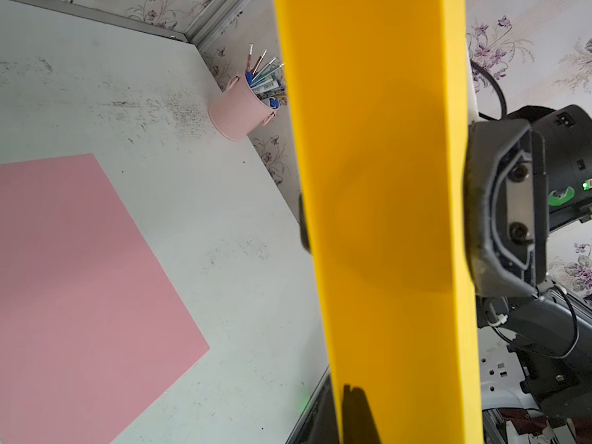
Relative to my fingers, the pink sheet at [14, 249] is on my left.
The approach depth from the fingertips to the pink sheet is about 9 inches.
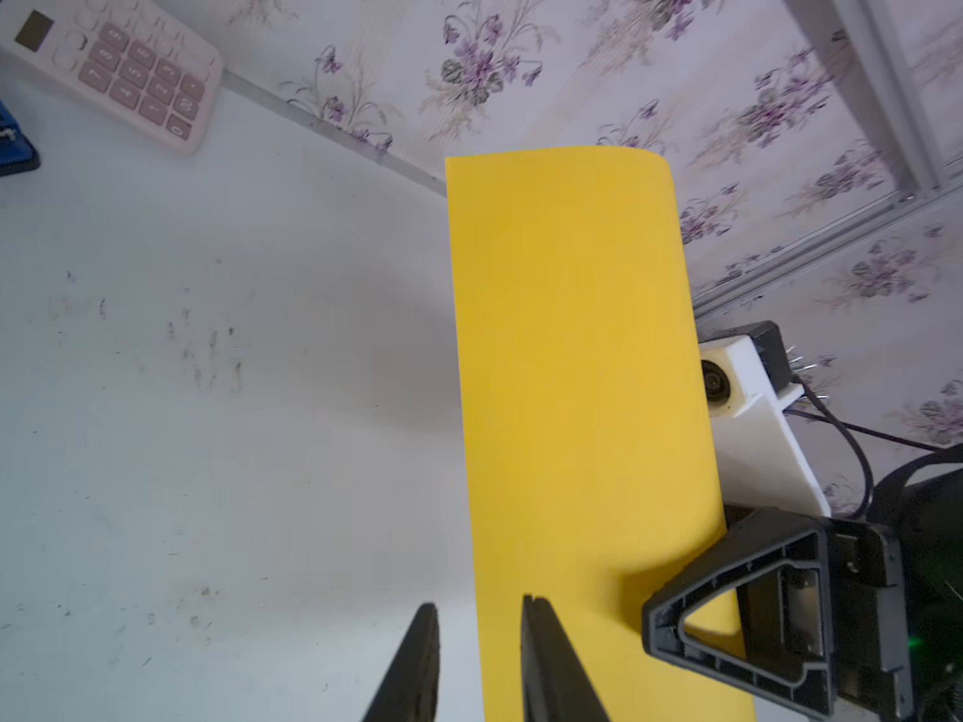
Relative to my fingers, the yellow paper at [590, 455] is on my right.
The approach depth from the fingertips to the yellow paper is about 3 inches.
